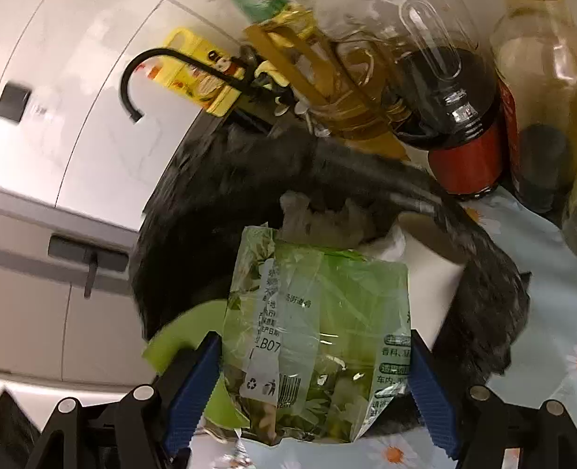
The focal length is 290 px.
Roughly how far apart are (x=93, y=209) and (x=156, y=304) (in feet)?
2.271

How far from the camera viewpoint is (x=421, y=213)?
3.91 inches

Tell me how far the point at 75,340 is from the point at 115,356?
210mm

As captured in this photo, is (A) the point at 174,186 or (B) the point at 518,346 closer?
(A) the point at 174,186

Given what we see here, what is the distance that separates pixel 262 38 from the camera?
0.592ft

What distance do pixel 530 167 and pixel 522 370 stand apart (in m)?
0.163

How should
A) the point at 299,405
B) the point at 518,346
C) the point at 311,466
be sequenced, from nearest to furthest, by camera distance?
the point at 299,405 < the point at 518,346 < the point at 311,466

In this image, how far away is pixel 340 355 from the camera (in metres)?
0.094

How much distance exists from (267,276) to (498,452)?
0.093 meters

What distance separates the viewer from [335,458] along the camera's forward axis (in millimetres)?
244

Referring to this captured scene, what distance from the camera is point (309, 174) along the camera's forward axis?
0.102 metres

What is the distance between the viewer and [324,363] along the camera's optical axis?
0.094m

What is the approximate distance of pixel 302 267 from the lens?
4.11 inches

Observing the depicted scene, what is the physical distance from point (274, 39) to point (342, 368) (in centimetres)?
23.4

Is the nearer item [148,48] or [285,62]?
[285,62]

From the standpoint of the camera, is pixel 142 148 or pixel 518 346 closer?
pixel 518 346

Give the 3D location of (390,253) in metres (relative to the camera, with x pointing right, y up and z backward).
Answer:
(0.051, -0.009, -0.139)

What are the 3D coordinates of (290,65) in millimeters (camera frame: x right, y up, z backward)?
(-1, 136, -203)

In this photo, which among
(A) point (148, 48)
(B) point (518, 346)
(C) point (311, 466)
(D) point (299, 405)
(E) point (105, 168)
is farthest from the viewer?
(E) point (105, 168)

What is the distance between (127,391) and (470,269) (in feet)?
5.025

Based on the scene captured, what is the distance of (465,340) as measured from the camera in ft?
0.533

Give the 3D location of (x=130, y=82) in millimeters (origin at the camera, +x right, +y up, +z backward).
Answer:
(-381, 372, -547)

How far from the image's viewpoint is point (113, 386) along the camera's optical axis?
106.8 cm
